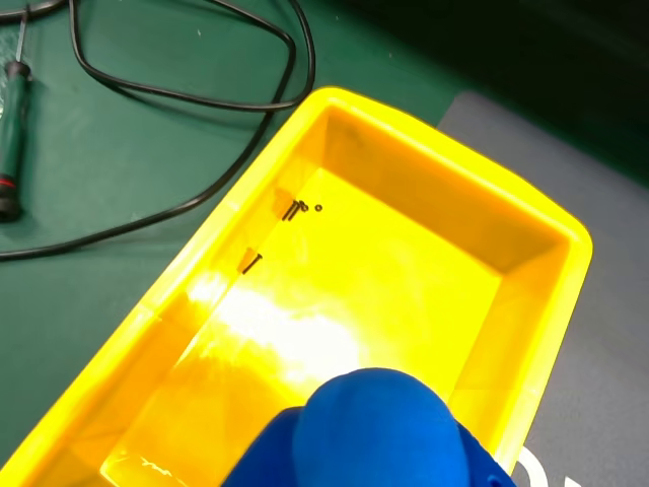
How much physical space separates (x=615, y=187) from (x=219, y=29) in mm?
302

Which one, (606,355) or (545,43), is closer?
(606,355)

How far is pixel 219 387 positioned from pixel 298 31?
0.821 feet

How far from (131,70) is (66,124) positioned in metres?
0.06

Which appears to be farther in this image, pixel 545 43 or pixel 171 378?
pixel 545 43

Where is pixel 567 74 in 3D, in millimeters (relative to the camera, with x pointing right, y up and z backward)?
(189, 134, -270)

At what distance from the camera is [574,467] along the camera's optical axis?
7.16 inches

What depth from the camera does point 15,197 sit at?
0.662ft

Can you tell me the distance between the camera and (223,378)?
0.585ft

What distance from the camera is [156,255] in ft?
0.65

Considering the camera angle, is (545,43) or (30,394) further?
(545,43)

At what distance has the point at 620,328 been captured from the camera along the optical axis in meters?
0.21

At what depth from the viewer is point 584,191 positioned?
0.23 m

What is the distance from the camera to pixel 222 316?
0.620ft

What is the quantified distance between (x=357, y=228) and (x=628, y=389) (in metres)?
0.18

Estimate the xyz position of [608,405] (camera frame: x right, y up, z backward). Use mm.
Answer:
(160, -88, -194)

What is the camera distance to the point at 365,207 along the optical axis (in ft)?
0.71
